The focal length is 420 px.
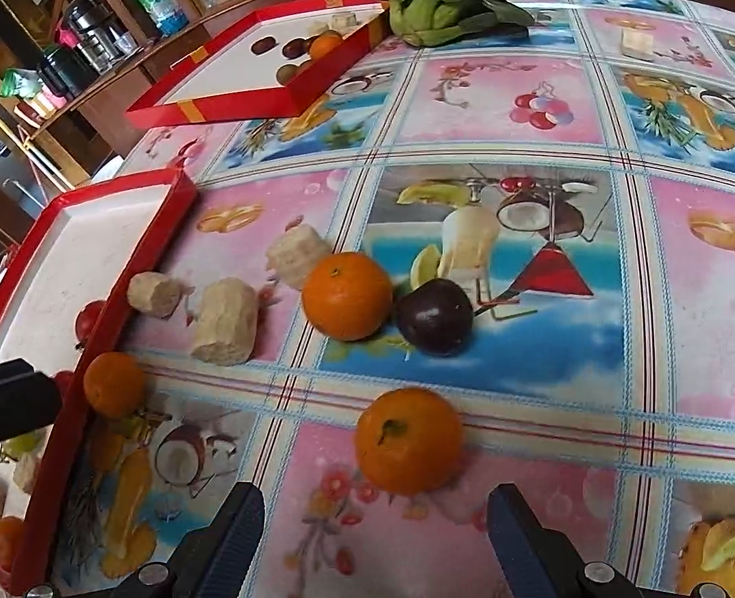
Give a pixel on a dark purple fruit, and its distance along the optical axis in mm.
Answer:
[436, 317], 148 mm

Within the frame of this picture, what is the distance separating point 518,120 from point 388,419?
20.2 cm

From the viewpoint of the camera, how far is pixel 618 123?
0.684ft

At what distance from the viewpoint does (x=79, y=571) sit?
15.2 centimetres

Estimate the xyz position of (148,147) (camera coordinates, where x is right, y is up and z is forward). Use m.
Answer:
(-0.224, 0.168, 0.380)

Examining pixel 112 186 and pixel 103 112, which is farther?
pixel 103 112

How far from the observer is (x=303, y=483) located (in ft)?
0.485

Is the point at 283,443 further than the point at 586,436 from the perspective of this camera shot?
Yes

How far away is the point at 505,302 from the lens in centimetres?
16.5

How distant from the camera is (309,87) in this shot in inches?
12.07

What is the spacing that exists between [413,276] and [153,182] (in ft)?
0.734

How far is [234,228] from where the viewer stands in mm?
251

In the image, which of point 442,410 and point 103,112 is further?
point 103,112

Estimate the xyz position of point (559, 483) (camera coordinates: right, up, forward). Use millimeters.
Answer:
(65, -59, 120)

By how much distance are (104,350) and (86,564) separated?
0.399 feet

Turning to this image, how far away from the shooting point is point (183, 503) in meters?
0.158

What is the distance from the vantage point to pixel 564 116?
0.731 feet

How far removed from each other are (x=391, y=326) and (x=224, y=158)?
0.737 ft
